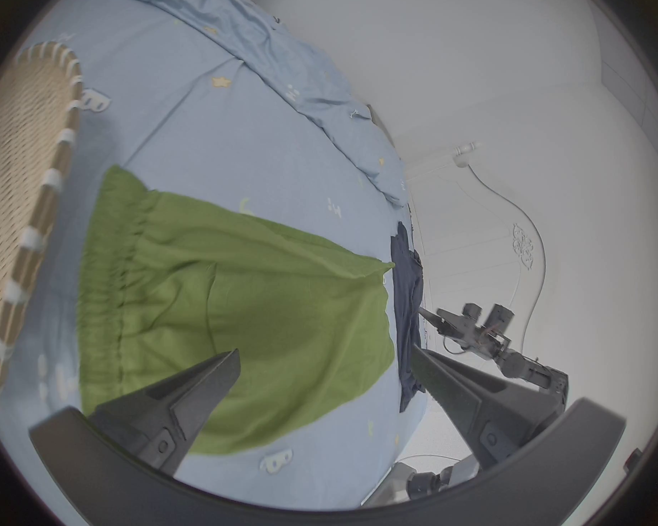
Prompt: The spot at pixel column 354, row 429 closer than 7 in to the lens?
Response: no

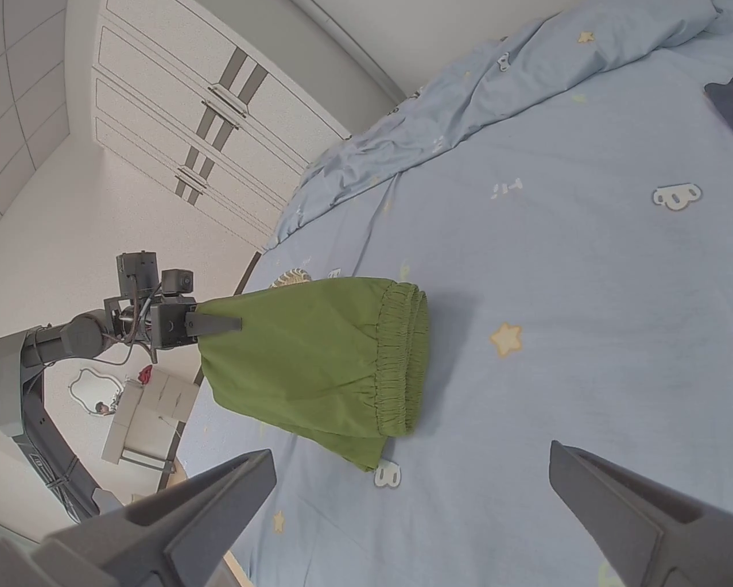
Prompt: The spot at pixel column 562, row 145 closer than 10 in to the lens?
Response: no

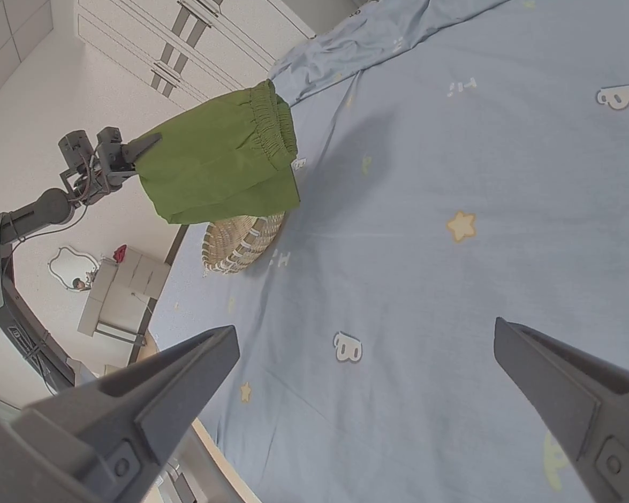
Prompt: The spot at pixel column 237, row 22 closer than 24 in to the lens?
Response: no

